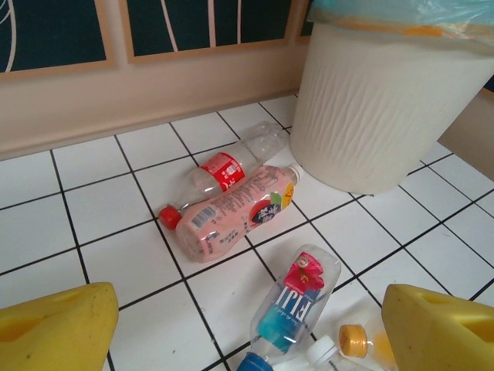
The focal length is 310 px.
Where does the blue-labelled bottle at 297,301 sit relative to the end effector, in its frame, along all three axes?
(A) 2.0 inches to the right; 6.7 inches up; 6.2 inches forward
(B) 2.0 inches to the left; 6.7 inches up; 6.2 inches forward
(C) 2.0 inches to the left; 6.7 inches down; 6.2 inches forward
(D) 2.0 inches to the right; 6.7 inches down; 6.2 inches forward
(D) 2.0 inches to the right; 6.7 inches down; 6.2 inches forward
The gripper needs to line up with the pink bottle at 231,212; what side-to-side move does that take?
0.8 inches to the left
The bin at 386,100 closer than 6 inches to the fingertips?
(A) No
(B) Yes
(A) No
In the approach direction, what's the distance between the fingertips and the pink bottle at 231,212?
(A) 15.6 inches
(B) 9.9 inches
(C) 24.7 inches
(D) 6.3 inches
(B) 9.9 inches
